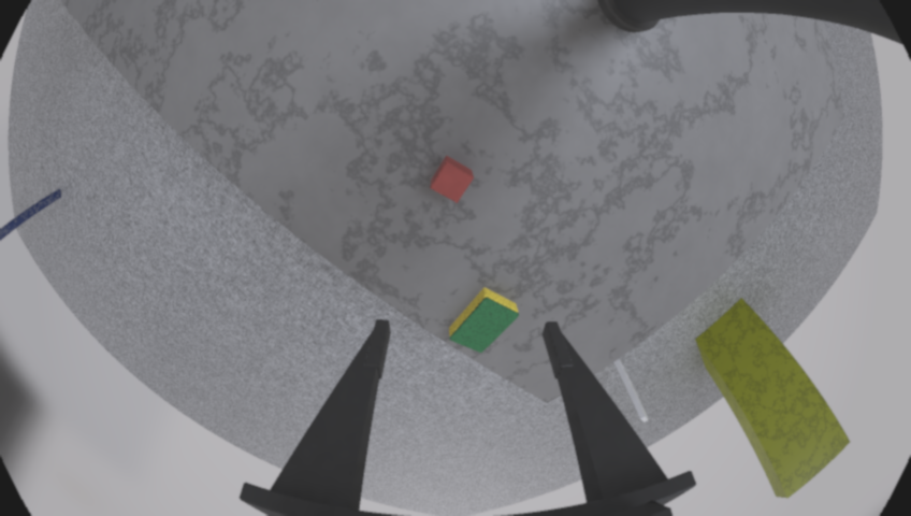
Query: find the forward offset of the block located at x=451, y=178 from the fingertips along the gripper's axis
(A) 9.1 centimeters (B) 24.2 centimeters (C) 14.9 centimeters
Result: B
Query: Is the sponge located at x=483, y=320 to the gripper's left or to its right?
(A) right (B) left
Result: A
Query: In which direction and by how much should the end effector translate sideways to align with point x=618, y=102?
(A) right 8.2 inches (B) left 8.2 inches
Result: A
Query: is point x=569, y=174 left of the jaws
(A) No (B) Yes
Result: A
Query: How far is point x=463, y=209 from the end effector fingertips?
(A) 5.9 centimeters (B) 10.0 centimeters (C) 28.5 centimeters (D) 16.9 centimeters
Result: C
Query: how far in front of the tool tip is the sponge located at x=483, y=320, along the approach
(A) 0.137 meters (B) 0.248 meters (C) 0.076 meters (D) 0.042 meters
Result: B
